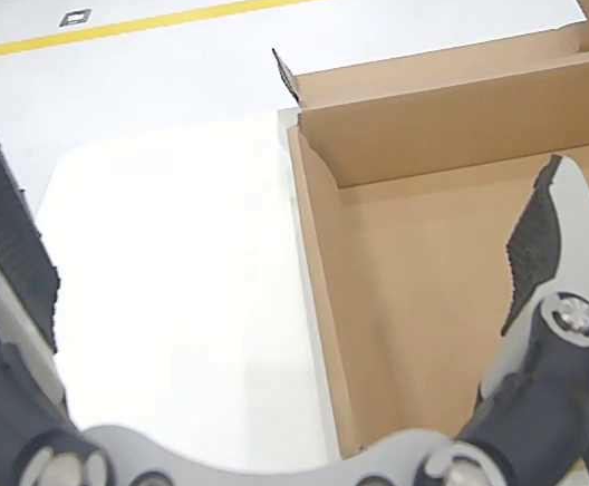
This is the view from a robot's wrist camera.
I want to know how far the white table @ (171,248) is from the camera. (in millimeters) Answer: Approx. 407 mm.
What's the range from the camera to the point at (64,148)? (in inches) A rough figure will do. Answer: Approx. 62 in.
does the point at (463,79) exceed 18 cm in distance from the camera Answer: Yes.
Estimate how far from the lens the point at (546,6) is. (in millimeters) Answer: Approx. 1700 mm.
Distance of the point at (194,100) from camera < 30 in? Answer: No.
